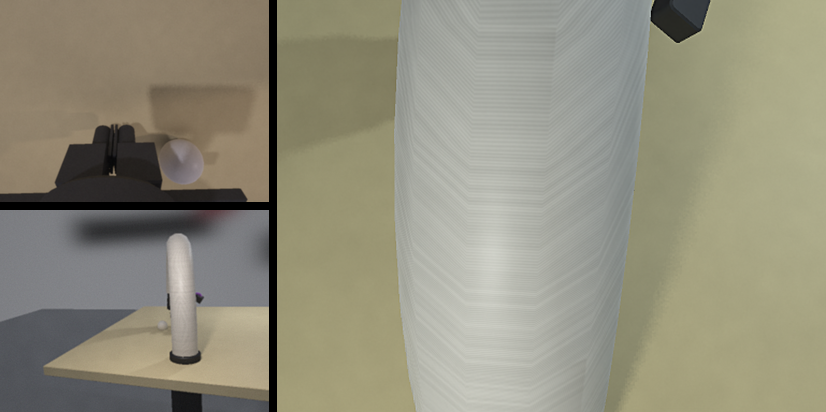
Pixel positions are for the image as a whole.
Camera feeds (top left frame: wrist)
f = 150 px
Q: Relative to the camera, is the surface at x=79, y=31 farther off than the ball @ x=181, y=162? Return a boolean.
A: False
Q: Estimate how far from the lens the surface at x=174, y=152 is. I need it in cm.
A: 13.7 cm.
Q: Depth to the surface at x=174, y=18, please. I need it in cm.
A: 9.8 cm.
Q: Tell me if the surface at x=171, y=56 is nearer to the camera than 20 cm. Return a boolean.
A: True
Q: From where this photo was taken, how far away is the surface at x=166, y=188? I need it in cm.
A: 22.2 cm.
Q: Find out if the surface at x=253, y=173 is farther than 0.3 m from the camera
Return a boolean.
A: False
